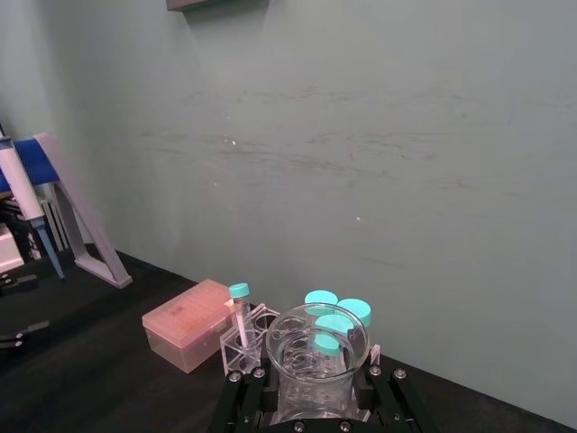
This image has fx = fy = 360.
The camera is separated from point (x=439, y=103) by 57 cm.
The camera is separated from point (x=464, y=174) by 59 cm.
The camera is separated from point (x=251, y=382) by 13 cm.
The camera is separated from point (x=476, y=72) by 53 cm.
The camera is separated from point (x=201, y=290) by 52 cm.
The camera is separated from point (x=362, y=202) by 71 cm.
The range from the camera to point (x=201, y=308) is 48 cm.
Going straight from point (x=362, y=202) to point (x=201, y=308) covers 39 cm.
